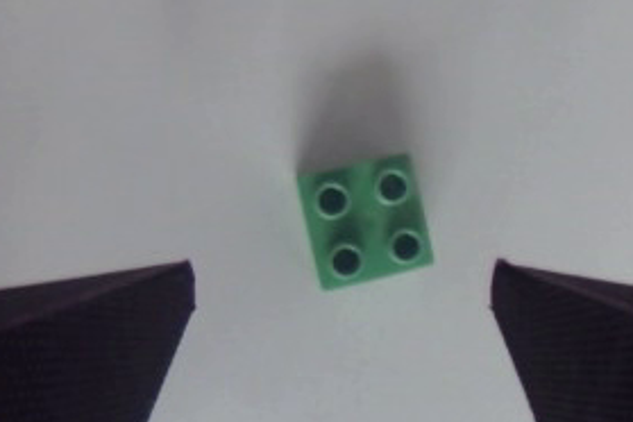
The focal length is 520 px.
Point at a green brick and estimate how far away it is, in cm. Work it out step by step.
Pixel: (368, 221)
Endpoints: (353, 164), (378, 277)
Apparent size = √((378 − 353)² + (277 − 164)²) = 116 px
Real size ≈ 3.1 cm
Distance = focal length × real size ÷ apparent size = 520 × 3.1 ÷ 116 = 13.9 cm
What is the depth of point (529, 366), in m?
0.087
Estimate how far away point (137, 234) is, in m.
0.146
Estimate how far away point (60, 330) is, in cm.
5.7
